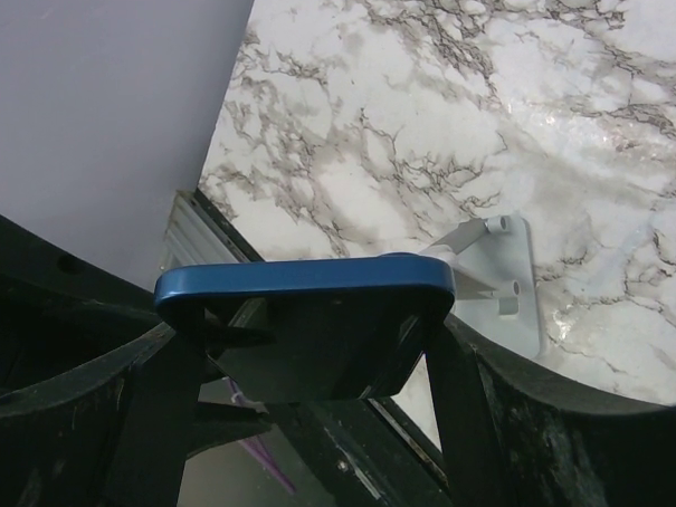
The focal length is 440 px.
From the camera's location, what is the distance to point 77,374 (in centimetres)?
8.9

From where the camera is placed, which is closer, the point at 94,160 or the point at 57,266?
the point at 57,266

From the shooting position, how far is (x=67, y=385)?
0.269 ft

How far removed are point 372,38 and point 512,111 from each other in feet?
0.55

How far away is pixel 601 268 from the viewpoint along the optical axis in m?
0.30

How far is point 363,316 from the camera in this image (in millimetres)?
117

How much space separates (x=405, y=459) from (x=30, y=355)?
35.1 centimetres

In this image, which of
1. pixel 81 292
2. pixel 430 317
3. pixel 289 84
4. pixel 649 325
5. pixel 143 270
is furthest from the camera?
pixel 143 270

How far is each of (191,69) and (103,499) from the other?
0.62 metres

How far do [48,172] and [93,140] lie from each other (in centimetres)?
7.0

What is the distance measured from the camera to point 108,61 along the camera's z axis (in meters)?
0.53

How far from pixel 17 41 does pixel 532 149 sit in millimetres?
536

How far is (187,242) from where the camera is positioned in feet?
2.27

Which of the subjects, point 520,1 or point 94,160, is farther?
point 94,160

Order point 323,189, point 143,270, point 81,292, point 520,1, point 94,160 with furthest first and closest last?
point 143,270, point 94,160, point 323,189, point 520,1, point 81,292

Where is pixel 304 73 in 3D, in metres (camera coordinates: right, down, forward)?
(-0.038, -0.205, 0.496)

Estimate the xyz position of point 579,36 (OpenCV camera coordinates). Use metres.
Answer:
(0.169, -0.152, 0.304)

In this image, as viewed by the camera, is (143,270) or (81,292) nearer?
(81,292)

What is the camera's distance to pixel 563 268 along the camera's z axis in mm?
316

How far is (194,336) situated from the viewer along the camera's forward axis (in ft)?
0.41

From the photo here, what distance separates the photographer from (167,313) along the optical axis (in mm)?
103

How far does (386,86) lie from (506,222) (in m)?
0.18

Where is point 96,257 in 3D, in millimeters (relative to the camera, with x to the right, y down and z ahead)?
(-374, 6, 673)
